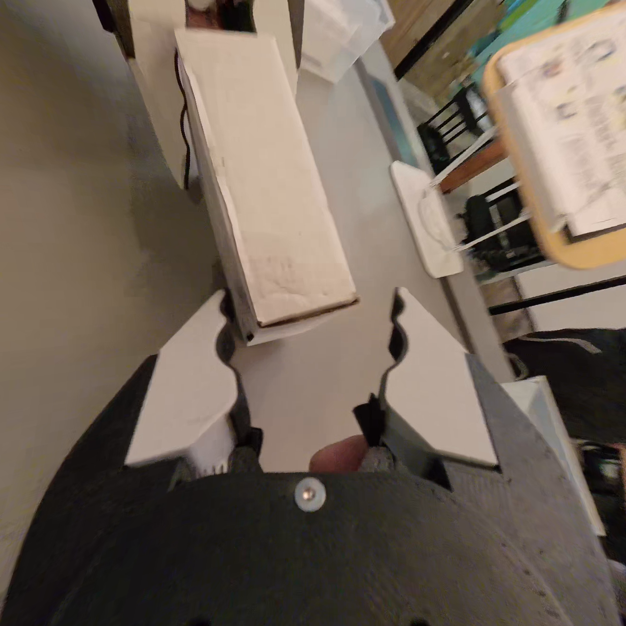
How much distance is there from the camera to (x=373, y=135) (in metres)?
0.463

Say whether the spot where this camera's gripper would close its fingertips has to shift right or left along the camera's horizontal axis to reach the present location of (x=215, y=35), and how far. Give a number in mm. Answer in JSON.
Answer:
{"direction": "left", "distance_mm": 50}

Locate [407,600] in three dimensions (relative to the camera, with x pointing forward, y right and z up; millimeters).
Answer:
(38, 14, -42)

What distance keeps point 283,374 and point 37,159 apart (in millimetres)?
217

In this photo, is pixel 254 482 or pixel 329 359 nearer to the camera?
pixel 254 482

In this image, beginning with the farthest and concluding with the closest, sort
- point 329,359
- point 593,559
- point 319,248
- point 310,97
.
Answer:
point 310,97
point 329,359
point 319,248
point 593,559

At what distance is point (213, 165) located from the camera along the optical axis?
0.389 feet

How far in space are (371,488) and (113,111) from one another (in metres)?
0.286

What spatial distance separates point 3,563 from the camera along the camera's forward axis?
11.6 centimetres

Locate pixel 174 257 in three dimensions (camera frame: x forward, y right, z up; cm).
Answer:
(19.8, -10.4, 4.2)

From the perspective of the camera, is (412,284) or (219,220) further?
(412,284)

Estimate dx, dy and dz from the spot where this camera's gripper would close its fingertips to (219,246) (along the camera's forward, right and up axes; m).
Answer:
(0.040, -0.069, 0.034)

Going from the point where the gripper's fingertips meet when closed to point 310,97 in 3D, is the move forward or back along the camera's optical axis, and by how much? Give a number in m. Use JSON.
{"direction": "forward", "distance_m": 0.216}

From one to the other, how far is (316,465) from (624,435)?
152.2 cm

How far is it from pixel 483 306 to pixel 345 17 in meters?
0.558

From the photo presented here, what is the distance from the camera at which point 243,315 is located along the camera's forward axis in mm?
138

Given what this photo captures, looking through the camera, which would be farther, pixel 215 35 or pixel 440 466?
pixel 215 35

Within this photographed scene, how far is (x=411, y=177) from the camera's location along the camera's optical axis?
51.5 cm

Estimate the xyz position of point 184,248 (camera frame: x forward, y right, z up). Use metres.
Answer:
(0.203, -0.100, 0.050)

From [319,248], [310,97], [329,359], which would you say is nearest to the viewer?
[319,248]

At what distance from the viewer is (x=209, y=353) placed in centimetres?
8.7

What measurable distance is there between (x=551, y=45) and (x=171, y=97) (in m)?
0.543

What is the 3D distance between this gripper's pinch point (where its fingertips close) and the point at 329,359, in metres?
0.132

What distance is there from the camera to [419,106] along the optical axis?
10.551 ft

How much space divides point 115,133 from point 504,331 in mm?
3750

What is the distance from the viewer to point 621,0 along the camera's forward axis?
2.299 m

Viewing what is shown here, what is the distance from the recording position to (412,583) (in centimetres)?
4.0
